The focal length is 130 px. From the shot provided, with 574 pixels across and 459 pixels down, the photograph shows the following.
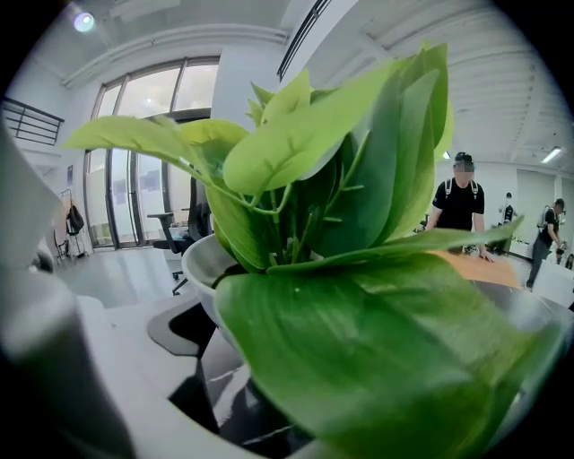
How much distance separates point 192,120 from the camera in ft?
6.29

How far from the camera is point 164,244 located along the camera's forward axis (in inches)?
37.88

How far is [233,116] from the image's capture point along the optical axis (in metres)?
1.98
